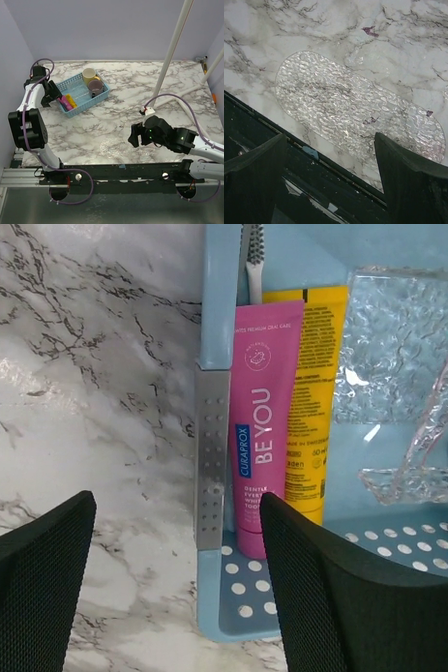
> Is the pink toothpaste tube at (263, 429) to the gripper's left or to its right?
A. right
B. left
A.
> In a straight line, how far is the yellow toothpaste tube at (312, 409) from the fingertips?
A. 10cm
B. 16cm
A.
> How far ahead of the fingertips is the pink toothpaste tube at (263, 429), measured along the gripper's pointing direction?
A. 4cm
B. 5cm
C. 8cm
B.
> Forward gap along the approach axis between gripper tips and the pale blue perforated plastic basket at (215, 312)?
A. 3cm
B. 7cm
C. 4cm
A.
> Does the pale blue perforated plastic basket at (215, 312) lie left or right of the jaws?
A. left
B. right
B.
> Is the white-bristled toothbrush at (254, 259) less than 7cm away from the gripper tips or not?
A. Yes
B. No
B.
